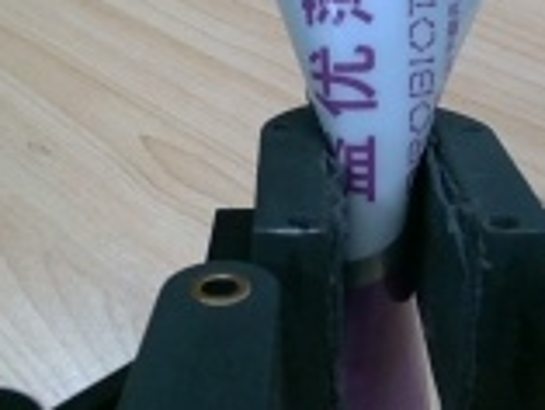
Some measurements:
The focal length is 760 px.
Pixel (404, 338) and pixel (484, 36): which is further from the camera?
pixel (484, 36)

Where along the depth axis is pixel (411, 33), counting from the camera? A rough figure will do.
8 cm

How far is pixel (50, 22) away from pixel (404, 338)? A rough figure will do.
27 cm

How much more depth does pixel (81, 137) have than pixel (230, 370)? A rough figure will do.
22 cm

